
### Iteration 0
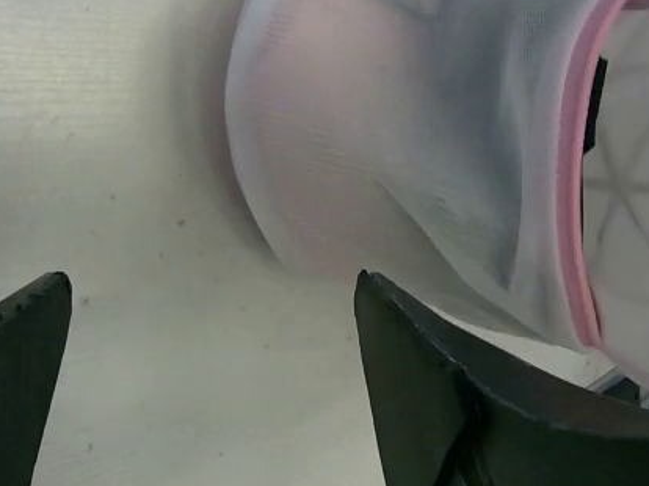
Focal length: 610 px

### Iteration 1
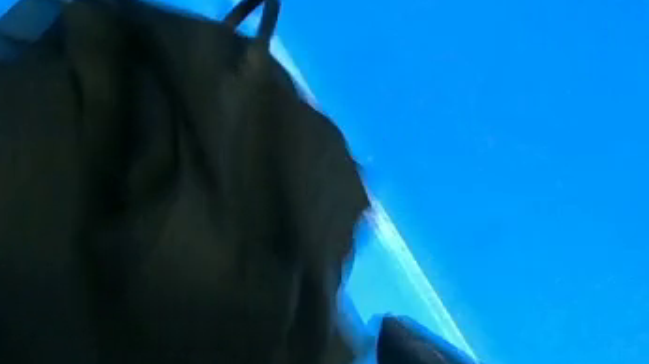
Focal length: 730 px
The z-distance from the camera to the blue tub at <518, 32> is 0.198 meters.
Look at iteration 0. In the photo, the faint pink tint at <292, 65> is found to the right of the gripper.
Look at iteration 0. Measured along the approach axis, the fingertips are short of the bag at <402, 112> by 0.060 meters.
